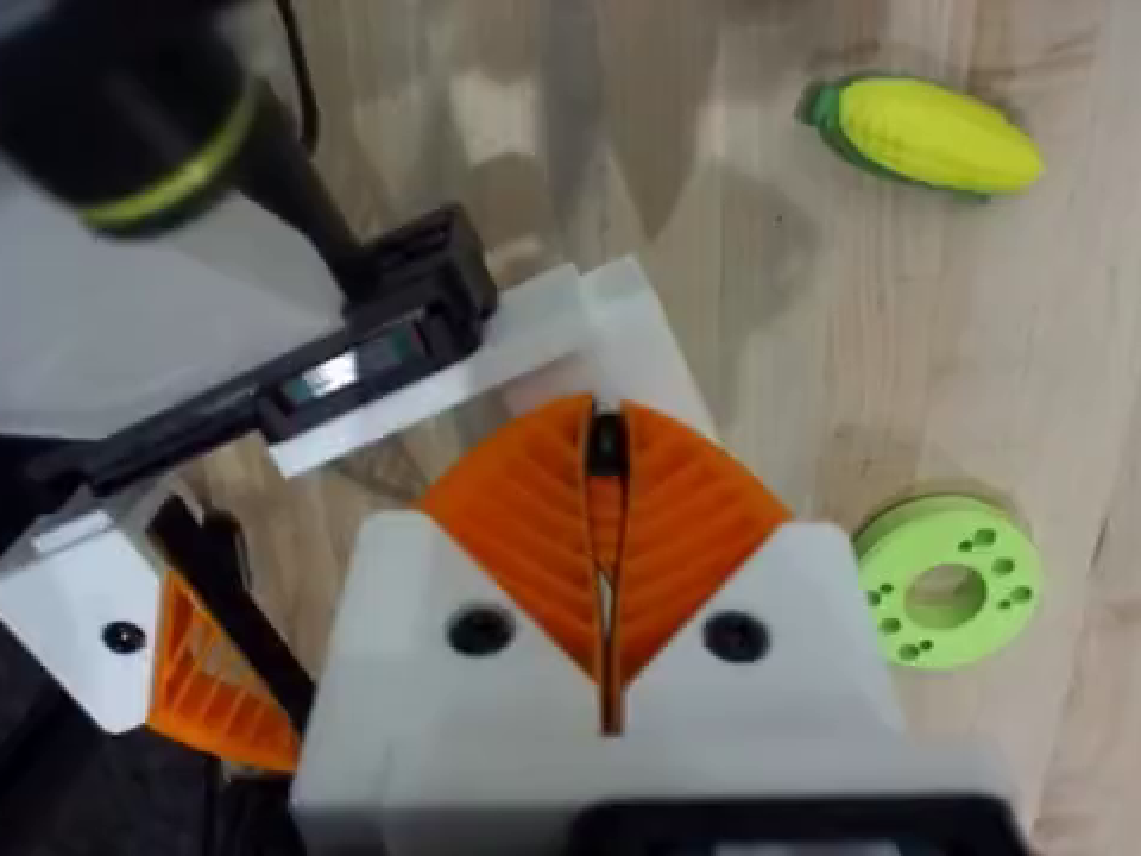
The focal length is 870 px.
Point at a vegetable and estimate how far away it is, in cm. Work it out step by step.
Location: (925, 131)
Opposite edges: (907, 181), (936, 81)
Size in pixels = √((936 − 907)² + (181 − 81)²) = 104 px
Physical size ≈ 3.5 cm
Depth = focal length × physical size ÷ size in pixels = 870 × 3.5 ÷ 104 = 29.3 cm
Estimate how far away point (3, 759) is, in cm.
28.9
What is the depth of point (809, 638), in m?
0.140
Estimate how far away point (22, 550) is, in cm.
19.9
